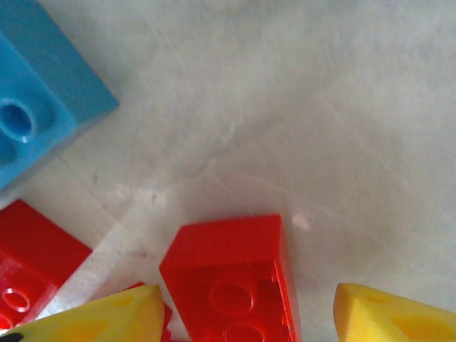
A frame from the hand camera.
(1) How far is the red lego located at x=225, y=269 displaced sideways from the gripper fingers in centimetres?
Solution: left: 0.6 cm
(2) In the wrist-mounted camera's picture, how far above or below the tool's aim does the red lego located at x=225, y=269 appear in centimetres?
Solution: up: 2.0 cm
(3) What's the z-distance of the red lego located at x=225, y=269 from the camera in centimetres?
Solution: 7.6 cm
